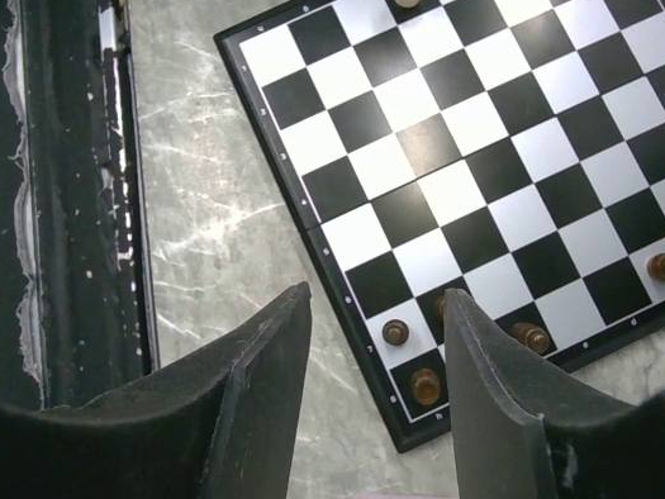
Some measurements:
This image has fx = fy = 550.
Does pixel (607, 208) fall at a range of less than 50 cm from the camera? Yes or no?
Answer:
yes
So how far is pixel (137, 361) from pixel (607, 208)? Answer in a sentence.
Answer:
Pixel (607, 208) lies at a distance from pixel (137, 361) of about 30.4 cm.
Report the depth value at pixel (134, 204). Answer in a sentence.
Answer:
The depth of pixel (134, 204) is 37.0 cm.
